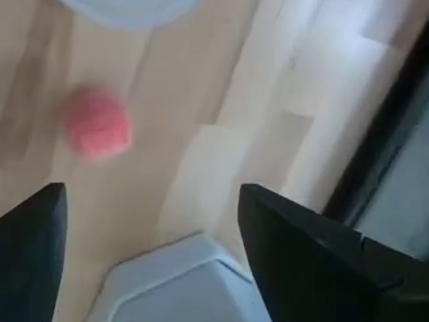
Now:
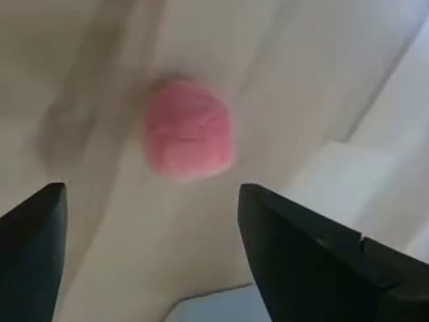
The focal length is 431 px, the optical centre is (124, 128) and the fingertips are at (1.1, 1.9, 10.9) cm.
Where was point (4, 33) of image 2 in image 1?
out of view
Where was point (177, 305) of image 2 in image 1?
[113, 270]
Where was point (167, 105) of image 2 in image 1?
[82, 109]
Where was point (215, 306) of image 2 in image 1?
[143, 265]
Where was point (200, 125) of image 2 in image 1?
[105, 119]
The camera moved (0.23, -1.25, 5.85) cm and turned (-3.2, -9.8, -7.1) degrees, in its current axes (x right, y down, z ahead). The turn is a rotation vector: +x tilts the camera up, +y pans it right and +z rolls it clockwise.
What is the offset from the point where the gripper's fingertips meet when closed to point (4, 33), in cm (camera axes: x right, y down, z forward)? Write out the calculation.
Match in image 1: out of view, so can't triangulate
Depth by eye ≈ 12.5 cm
Right of the camera = (x − centre x) × depth ÷ focal length = (4 − 124) × 12.5 ÷ 431 = -3.5 cm
Down from the camera = (y − centre y) × depth ÷ focal length = (33 − 128) × 12.5 ÷ 431 = -2.8 cm
Offset = (right, down, depth) − fingertips = (-3.5, -2.8, 12.5) − (1.1, 1.9, 10.9) = (-4.6, -4.7, 1.6) cm
Between the fingers? no
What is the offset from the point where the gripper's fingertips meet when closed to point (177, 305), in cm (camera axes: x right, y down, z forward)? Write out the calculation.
Match in image 1: (113, 270)
Lens distortion: small
With the camera's turn undone = (113, 270) rotated by (3.2, 9.8, 7.1) degrees = (171, 247)
Shift in y = 247 − 305 = -58 px
Pixels from centre = 247 − 128 = 119 px
Depth = (focal length × move down − pixels from centre × move ahead) ÷ shift = (431 × (-1.25) − 119 × 5.85) ÷ (-58) = (-538.75 − 696.15) ÷ (-58) = -1234.9 ÷ (-58) = 21.3 cm
Right of the camera = (x − centre x) × depth ÷ focal length = (177 − 124) × 21.3 ÷ 431 = 2.6 cm
Down from the camera = (y − centre y) × depth ÷ focal length = (305 − 128) × 21.3 ÷ 431 = 8.7 cm
Offset = (right, down, depth) − fingertips = (2.6, 8.7, 21.3) − (1.1, 1.9, 10.9) = (1.5, 6.8, 10.4) cm
Between the fingers? no
